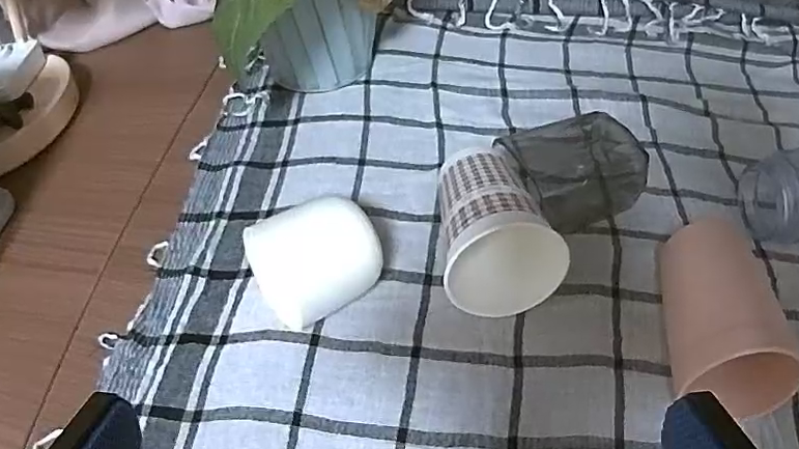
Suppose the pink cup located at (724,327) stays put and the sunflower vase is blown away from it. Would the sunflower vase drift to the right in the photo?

no

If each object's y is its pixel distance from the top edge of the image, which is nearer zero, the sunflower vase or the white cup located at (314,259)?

the sunflower vase

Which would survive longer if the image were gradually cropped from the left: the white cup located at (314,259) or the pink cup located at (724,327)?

the pink cup

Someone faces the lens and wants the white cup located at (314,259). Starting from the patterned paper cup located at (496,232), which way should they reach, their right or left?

right

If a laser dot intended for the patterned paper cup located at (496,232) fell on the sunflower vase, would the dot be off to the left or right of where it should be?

left

